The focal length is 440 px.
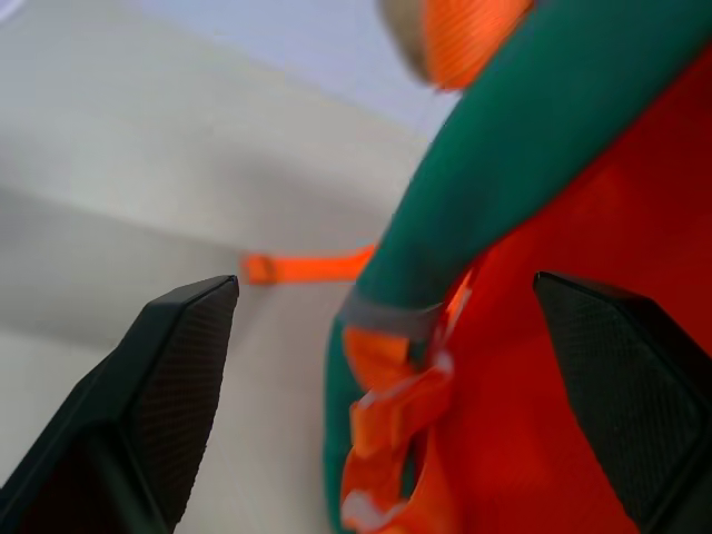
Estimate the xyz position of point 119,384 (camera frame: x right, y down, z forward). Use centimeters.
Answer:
(-3.2, 1.6, 6.1)

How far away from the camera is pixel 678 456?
6.1cm

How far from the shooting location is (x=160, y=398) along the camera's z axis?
0.065 meters

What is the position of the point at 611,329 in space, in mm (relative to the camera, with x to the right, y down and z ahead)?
(46, 11, 75)

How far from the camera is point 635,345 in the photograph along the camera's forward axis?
69 millimetres

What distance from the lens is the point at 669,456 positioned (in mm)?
63

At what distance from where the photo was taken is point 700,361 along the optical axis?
65 mm

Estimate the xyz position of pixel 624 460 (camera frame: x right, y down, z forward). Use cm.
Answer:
(4.6, 3.2, 7.2)

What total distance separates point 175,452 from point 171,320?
21 millimetres

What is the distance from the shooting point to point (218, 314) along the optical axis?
0.297ft

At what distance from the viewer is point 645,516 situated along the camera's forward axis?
0.218 feet

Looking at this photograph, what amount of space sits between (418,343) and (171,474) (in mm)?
88

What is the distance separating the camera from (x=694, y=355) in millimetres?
65

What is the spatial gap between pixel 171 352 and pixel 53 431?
0.018 m

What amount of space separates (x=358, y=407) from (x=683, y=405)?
0.331 feet

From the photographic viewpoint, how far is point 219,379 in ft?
0.299
